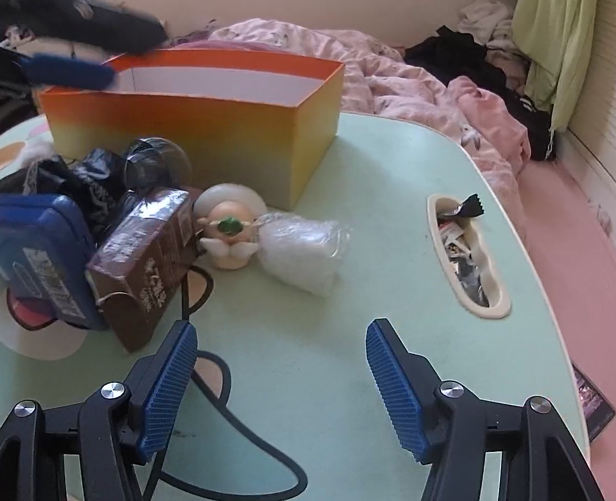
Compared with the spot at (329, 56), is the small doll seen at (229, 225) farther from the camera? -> no
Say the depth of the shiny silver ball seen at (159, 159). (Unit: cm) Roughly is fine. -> approximately 15 cm
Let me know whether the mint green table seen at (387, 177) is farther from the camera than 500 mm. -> no
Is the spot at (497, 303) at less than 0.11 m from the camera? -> no
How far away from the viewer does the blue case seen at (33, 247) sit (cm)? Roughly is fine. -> approximately 9 cm
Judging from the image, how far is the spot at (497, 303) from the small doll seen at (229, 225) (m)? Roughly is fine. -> approximately 0.15 m
